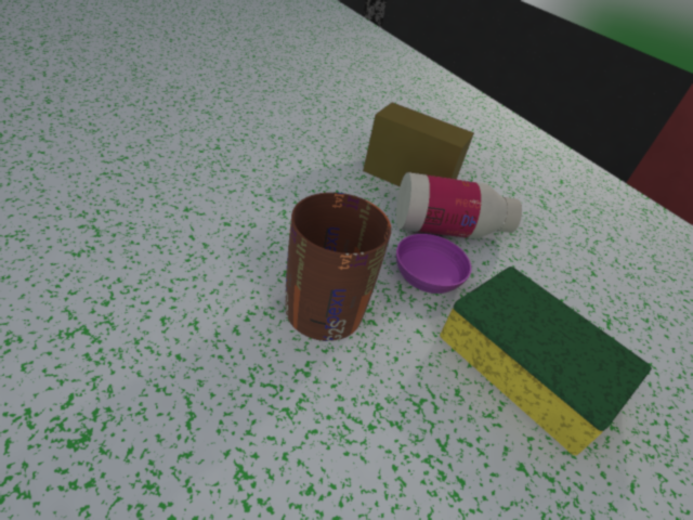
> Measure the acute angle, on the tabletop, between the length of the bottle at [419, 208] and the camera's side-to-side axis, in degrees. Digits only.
1
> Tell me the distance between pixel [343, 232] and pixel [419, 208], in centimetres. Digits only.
9
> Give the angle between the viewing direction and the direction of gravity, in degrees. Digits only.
49
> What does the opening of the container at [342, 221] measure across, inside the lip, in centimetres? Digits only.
6
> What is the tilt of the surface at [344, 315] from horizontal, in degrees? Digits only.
87
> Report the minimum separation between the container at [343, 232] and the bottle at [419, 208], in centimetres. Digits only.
8
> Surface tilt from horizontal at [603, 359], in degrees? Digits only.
0
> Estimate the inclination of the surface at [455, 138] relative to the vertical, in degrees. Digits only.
89
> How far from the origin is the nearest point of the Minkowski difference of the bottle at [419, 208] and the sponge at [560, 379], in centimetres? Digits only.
6
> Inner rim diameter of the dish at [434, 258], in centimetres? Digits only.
6
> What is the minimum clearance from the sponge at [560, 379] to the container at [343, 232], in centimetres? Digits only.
5
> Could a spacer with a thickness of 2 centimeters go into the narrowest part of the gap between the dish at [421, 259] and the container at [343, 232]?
yes
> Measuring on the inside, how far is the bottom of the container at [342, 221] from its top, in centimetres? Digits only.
7
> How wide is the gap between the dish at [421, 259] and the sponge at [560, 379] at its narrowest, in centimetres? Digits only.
2
